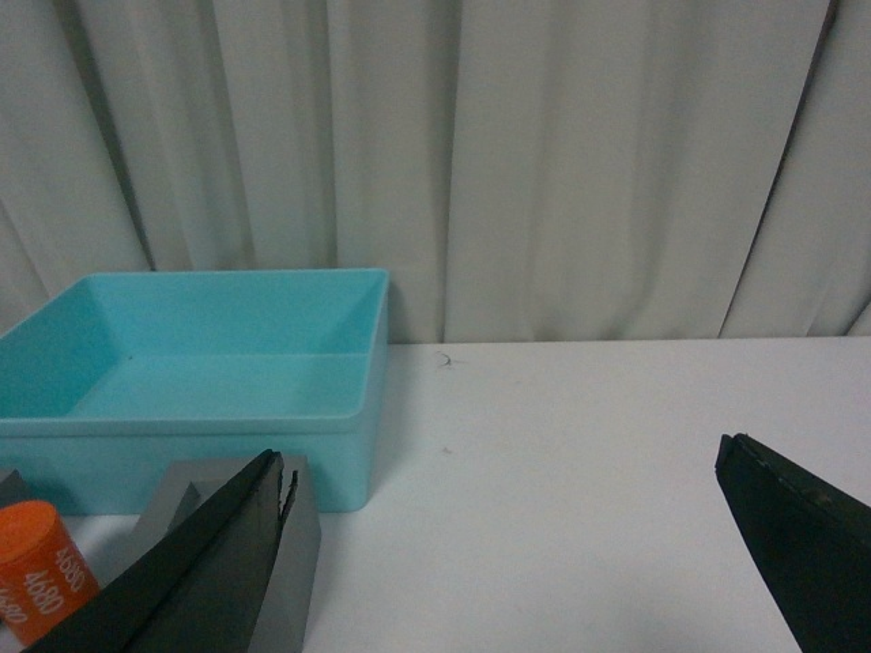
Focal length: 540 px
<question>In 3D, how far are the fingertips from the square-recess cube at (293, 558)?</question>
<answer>257 mm.</answer>
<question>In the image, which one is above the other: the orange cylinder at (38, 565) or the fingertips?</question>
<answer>The fingertips.</answer>
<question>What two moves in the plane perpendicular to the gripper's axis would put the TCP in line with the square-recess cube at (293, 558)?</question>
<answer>Left: 92 mm, then down: 202 mm.</answer>
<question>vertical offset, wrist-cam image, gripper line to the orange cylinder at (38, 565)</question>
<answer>Down: 194 mm.</answer>
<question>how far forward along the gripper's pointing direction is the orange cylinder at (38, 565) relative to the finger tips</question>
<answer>119 mm.</answer>
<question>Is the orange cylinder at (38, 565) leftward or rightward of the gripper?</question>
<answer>Left.</answer>
